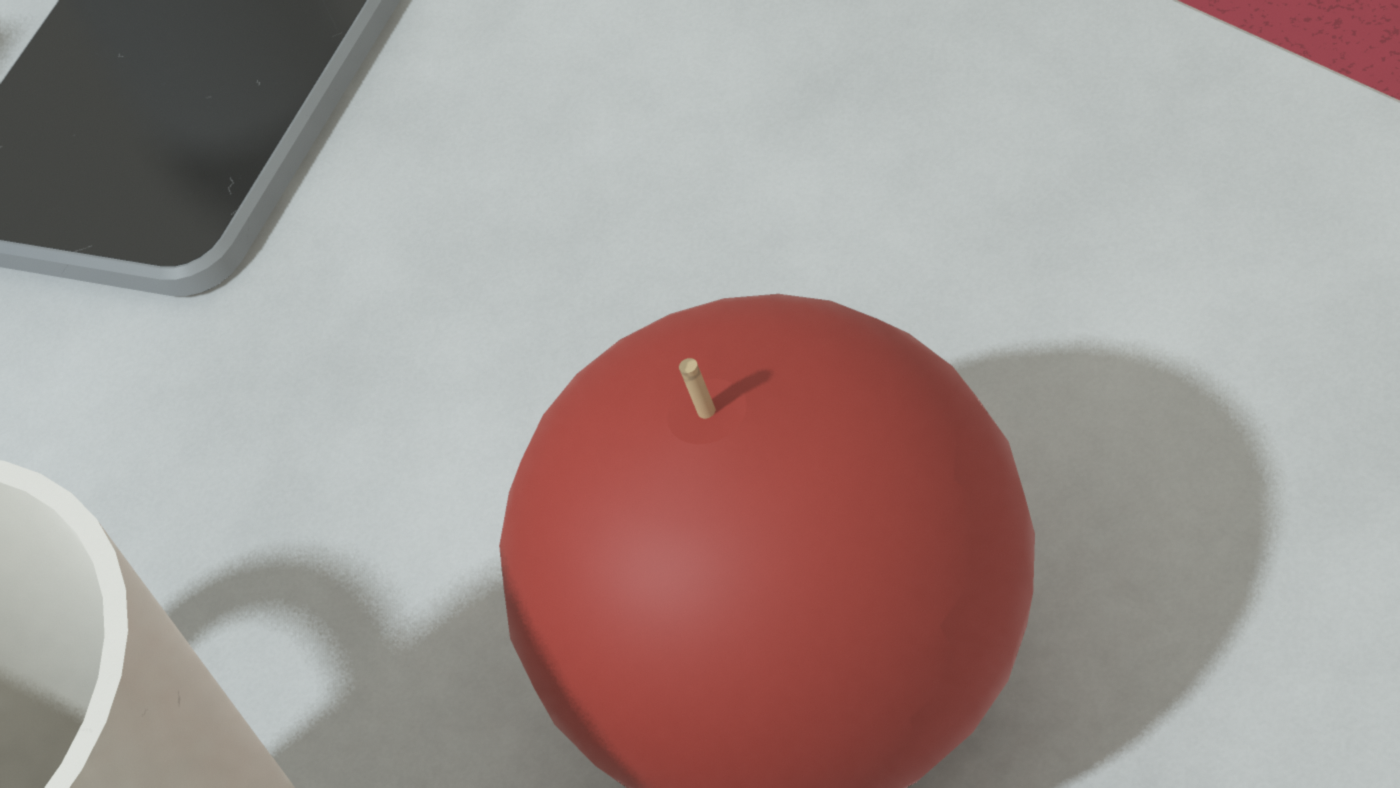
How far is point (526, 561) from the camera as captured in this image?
367 mm

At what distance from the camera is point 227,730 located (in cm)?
34.2

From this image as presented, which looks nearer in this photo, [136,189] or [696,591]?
[696,591]

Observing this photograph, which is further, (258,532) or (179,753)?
(258,532)

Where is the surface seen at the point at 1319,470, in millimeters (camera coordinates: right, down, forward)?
(99, 12, 415)

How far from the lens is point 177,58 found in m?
0.54

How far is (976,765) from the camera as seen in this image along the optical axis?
39.8cm

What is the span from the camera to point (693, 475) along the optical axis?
0.35 metres

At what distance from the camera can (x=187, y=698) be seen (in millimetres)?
329

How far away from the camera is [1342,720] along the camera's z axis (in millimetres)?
387

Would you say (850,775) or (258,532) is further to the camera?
(258,532)

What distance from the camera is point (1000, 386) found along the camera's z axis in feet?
1.45

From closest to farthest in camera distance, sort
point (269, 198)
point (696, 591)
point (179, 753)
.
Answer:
point (179, 753) < point (696, 591) < point (269, 198)

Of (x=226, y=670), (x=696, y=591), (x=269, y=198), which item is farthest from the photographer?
(x=269, y=198)

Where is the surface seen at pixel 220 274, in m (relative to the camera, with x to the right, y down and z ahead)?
(-0.092, -0.023, 0.502)

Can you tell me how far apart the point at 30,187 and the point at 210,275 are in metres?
0.05

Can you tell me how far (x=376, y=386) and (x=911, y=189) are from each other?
10.4 cm

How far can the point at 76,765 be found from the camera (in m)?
0.30

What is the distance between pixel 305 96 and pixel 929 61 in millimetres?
125

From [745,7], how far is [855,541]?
193 mm

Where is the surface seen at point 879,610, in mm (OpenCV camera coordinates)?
(24, 29, 350)

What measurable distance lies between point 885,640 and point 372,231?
18.7 cm
